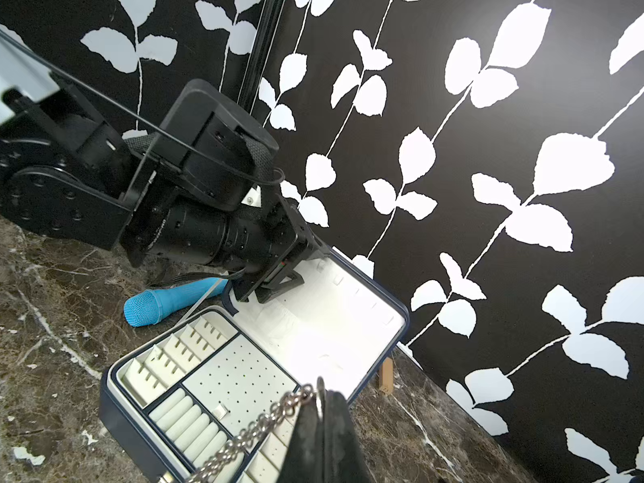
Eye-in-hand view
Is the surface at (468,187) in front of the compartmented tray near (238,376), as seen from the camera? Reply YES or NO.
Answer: NO
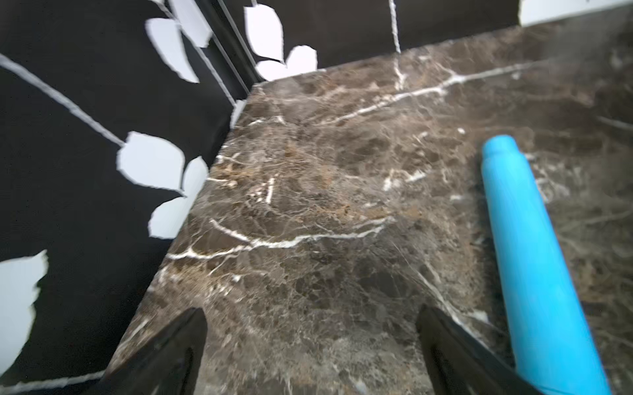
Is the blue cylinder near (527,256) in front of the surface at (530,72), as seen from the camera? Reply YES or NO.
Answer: YES
